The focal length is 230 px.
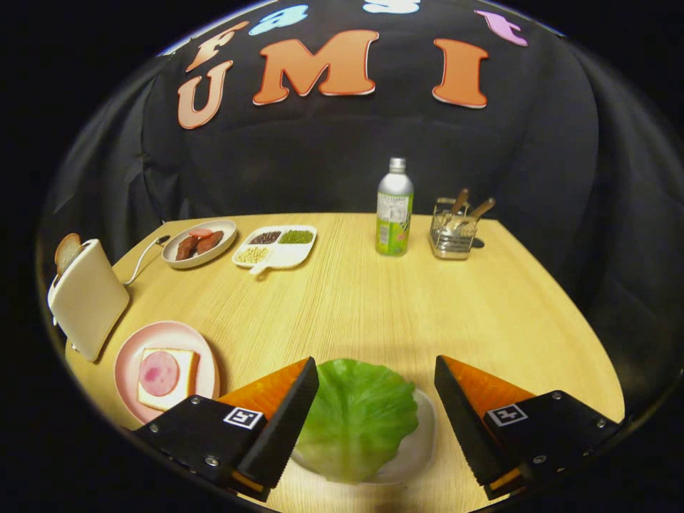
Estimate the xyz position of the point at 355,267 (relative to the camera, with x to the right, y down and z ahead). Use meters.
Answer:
(0.023, 0.022, 0.405)

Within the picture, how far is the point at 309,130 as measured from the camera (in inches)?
22.74

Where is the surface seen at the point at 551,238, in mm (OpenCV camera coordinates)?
(753, -89, 595)

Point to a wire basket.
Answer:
(454, 230)

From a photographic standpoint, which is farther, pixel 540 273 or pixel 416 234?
pixel 416 234

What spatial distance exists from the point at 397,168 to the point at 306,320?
11.74 inches

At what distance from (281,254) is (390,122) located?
0.480m

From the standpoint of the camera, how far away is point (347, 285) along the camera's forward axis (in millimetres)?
364

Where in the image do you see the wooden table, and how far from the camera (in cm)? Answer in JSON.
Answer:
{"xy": [357, 299], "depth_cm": 33.4}

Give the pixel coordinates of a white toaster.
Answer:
(89, 298)

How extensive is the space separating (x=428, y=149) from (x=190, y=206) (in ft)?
3.106

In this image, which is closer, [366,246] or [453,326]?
[453,326]

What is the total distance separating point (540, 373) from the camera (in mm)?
172

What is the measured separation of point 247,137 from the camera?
0.617m

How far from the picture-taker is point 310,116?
0.549m

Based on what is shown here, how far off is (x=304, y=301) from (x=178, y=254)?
14.16 inches

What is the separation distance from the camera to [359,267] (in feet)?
1.328

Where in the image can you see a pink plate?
(128, 360)

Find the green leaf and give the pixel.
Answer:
[355,415]

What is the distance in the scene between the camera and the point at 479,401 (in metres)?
0.070

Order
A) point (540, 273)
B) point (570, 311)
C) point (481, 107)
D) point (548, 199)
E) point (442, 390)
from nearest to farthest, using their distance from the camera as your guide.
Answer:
point (442, 390)
point (570, 311)
point (540, 273)
point (481, 107)
point (548, 199)

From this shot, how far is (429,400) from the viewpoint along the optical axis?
0.166 m

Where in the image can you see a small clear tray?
[417,445]
